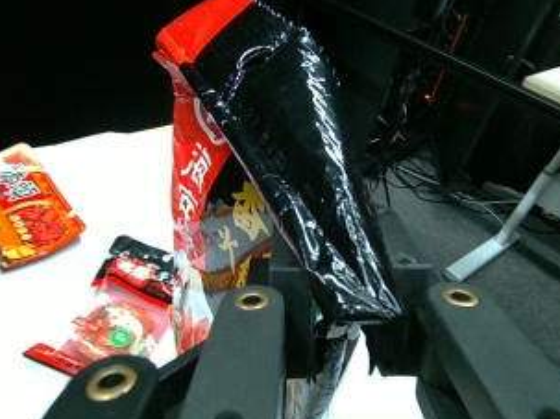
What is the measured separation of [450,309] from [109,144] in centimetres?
62.1

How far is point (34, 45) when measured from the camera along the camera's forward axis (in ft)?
3.644

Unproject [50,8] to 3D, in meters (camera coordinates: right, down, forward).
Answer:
(-0.614, -0.541, 1.095)

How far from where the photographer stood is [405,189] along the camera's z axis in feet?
6.093

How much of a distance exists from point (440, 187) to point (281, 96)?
1.971 m

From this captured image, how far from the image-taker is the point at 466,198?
72.99 inches

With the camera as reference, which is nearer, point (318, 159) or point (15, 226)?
point (318, 159)

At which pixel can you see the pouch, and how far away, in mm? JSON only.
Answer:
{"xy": [278, 159], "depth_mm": 92}

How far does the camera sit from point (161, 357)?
0.368 meters

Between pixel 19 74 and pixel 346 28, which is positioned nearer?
pixel 19 74

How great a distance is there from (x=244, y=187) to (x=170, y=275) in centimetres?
32.7

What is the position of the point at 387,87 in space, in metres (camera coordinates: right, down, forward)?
(0.427, -0.485, 1.571)

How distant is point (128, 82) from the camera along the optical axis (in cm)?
137.2

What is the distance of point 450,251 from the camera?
157.0 centimetres

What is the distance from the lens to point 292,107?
0.313 ft

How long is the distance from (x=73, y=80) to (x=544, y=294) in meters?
1.797

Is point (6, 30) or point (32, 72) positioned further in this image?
point (32, 72)

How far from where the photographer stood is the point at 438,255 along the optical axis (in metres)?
1.546
